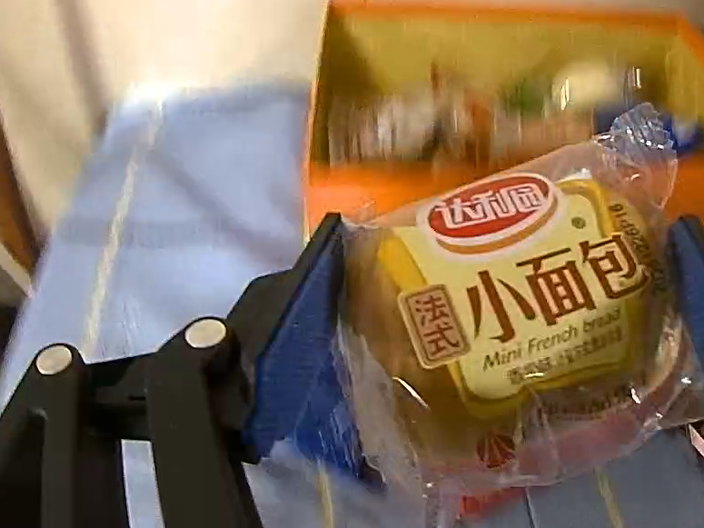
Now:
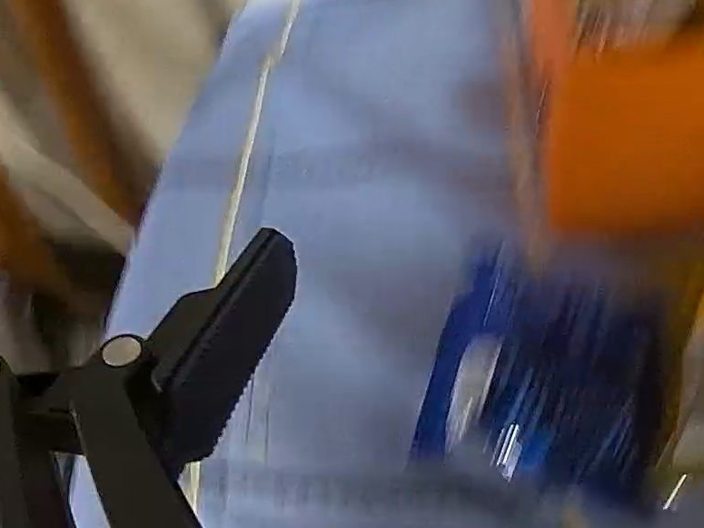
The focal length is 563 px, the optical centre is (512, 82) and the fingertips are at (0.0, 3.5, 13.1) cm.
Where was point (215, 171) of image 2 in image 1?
[94, 231]
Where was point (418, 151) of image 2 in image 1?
[240, 228]
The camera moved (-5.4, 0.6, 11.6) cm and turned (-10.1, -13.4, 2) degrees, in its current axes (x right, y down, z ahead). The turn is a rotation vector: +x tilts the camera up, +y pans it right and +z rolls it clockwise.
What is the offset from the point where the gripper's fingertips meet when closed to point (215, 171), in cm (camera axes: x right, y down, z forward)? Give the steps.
Match in image 1: (94, 231)
Lens distortion: too large to triangulate
Depth by eye: about 27.9 cm
Right of the camera: about -16.5 cm
Down from the camera: about 4.9 cm
From the fingertips = (right, down, depth) - fingertips = (-16.5, 4.9, 27.9) - (0.0, 3.5, 13.1) = (-16.5, 1.4, 14.8) cm
Between the fingers? no
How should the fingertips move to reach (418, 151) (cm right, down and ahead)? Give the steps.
Match in image 1: (240, 228)
Lens distortion: too large to triangulate
Depth by eye: about 28.8 cm
Right of the camera = (x - centre x) * depth / focal length = (418 - 512) * 28.8 / 563 = -4.8 cm
Down from the camera = (y - centre y) * depth / focal length = (151 - 82) * 28.8 / 563 = 3.5 cm
From the fingertips = (right, down, depth) - fingertips = (-4.8, 3.5, 28.8) - (0.0, 3.5, 13.1) = (-4.8, 0.0, 15.7) cm
Between the fingers? no
